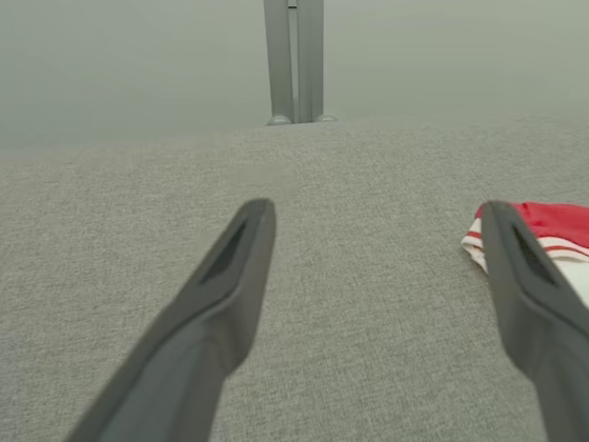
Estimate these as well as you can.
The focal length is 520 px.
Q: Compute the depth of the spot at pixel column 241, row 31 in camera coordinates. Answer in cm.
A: 71.1 cm
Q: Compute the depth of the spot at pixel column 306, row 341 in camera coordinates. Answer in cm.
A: 24.5 cm
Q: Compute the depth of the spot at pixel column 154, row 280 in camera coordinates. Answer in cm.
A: 28.5 cm
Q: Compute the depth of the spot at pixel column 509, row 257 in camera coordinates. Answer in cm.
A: 8.9 cm
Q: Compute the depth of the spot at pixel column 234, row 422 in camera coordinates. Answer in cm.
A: 21.6 cm
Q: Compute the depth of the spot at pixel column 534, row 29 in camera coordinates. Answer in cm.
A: 76.8 cm
